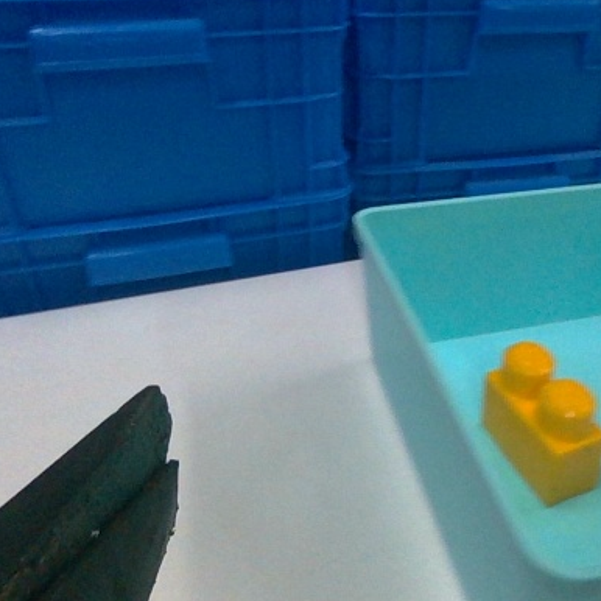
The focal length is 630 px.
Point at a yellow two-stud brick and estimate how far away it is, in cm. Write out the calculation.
Pixel: (537, 413)
Opposite edges: (501, 368), (596, 483)
Apparent size = sqrt((596 - 501)**2 + (483 - 368)**2) = 149 px
Real size ~ 7.0 cm
Depth = focal length * real size / apparent size = 630 * 7.0 / 149 = 29.6 cm
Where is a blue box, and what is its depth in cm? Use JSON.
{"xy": [42, 105], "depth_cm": 40.6}
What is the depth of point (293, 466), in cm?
33.2
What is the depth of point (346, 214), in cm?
52.2
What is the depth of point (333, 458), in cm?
33.6
